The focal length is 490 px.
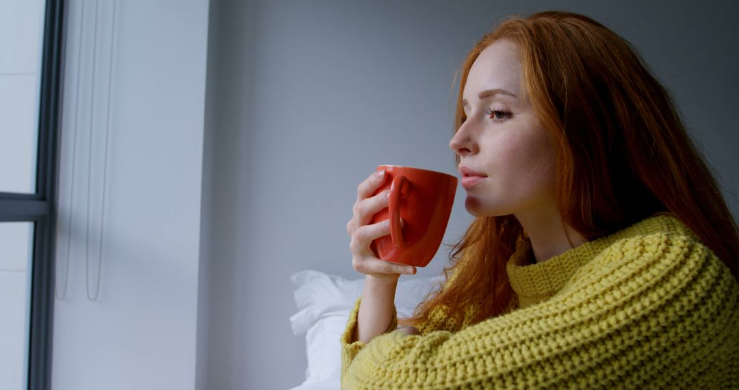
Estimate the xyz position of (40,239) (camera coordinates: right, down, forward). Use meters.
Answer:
(-1.11, 0.15, 1.64)

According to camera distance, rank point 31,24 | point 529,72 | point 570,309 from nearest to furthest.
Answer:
1. point 570,309
2. point 529,72
3. point 31,24

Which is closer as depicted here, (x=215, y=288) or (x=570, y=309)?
(x=570, y=309)

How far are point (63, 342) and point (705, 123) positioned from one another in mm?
2511

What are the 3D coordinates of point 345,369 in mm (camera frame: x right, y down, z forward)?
(-32, 238, 663)

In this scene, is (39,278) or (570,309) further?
(39,278)

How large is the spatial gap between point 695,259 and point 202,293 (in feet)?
5.34

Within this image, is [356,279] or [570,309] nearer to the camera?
[570,309]

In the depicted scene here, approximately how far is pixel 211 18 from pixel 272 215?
2.45 ft

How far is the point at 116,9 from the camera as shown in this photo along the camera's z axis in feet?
5.52

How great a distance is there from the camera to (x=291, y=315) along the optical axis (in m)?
1.86

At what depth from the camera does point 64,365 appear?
167 centimetres

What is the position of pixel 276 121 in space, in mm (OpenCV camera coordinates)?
(-356, -282, 1865)

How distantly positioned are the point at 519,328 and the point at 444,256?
143 cm

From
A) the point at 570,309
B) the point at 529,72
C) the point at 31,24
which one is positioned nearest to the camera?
the point at 570,309

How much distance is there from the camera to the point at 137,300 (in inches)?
66.1

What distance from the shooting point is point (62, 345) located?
1.67 metres

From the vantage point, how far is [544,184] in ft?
1.99

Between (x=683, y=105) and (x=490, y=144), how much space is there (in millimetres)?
1741

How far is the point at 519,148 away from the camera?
23.2 inches

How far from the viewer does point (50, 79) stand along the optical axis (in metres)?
1.63

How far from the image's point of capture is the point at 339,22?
6.15ft

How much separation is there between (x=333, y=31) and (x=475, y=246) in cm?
130
